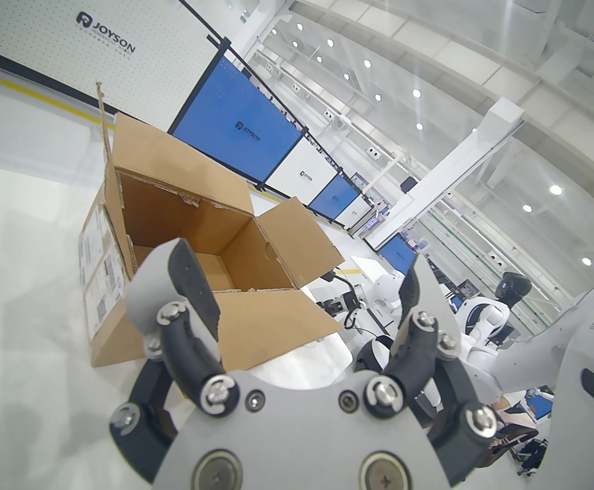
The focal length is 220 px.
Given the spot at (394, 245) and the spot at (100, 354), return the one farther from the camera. The spot at (394, 245)
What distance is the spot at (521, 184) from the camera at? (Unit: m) 5.12 metres
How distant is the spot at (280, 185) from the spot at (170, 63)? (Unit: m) 2.17 metres
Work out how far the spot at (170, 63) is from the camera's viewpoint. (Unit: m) 1.80 metres
